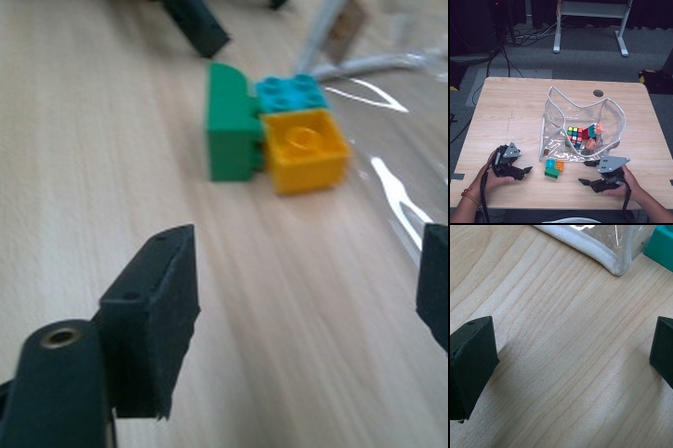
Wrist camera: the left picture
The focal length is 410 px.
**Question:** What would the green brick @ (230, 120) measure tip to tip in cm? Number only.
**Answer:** 5.1

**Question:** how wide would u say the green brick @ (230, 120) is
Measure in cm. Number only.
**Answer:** 2.1

